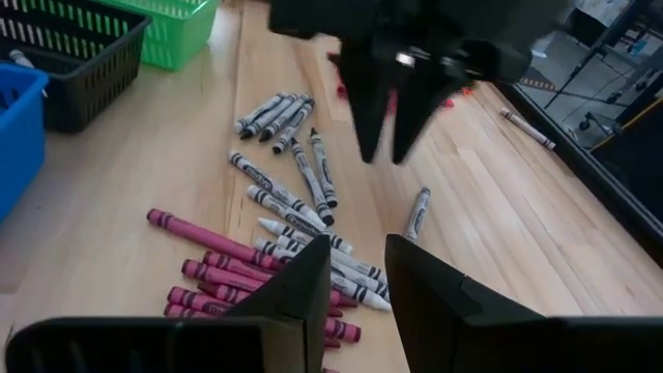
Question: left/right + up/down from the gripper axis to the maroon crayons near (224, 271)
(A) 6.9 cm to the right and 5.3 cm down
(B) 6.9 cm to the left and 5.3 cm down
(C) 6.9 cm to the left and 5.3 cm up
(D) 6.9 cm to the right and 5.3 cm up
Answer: (B) 6.9 cm to the left and 5.3 cm down

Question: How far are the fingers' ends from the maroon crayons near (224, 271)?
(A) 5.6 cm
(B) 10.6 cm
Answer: (B) 10.6 cm

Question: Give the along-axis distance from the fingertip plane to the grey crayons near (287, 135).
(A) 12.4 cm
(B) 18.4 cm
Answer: (B) 18.4 cm

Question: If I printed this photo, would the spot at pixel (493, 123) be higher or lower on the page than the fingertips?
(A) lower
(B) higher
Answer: (B) higher

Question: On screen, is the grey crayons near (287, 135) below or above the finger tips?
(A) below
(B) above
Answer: (B) above

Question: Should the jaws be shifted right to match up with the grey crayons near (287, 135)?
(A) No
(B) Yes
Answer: (A) No

